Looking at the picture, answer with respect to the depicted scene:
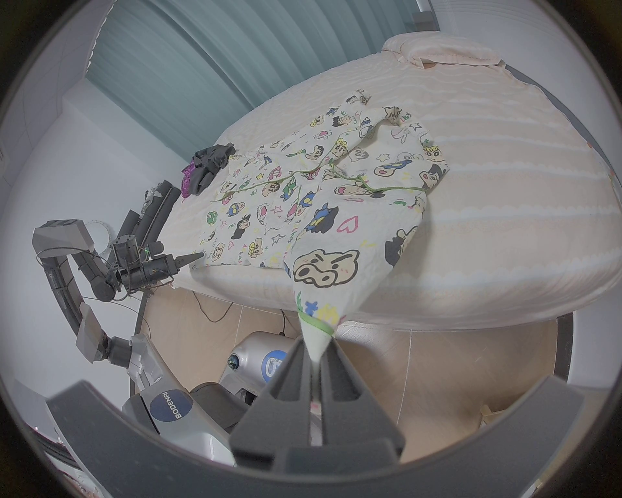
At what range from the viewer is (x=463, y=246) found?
0.484ft

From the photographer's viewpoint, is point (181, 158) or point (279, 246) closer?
point (279, 246)

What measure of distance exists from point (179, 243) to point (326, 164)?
62.4 centimetres

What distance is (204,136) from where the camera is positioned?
167.5cm

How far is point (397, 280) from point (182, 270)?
60.3cm

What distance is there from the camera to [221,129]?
1.60 m

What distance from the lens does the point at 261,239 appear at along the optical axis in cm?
30.4

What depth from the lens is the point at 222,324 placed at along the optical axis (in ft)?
2.87

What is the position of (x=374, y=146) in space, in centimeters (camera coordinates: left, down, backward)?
(-11.7, -18.7, -26.6)

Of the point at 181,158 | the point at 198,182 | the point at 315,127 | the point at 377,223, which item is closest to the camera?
the point at 377,223

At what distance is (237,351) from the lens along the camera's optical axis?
16.94 inches

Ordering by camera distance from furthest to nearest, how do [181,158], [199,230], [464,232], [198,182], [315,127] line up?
[181,158]
[198,182]
[199,230]
[315,127]
[464,232]

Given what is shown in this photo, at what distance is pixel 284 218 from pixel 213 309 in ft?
3.29

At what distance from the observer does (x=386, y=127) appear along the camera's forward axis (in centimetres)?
25.5

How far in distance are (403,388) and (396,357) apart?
0.345ft

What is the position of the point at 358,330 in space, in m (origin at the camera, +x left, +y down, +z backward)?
(-0.165, 0.284, -0.541)

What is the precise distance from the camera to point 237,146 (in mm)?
724

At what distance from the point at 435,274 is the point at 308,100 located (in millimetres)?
805

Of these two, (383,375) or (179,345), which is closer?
(383,375)

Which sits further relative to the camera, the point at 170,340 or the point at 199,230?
the point at 170,340

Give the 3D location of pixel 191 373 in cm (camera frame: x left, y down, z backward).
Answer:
(82.3, 85.3, -83.6)

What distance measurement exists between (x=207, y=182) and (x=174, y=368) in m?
1.44

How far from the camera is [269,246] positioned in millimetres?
287
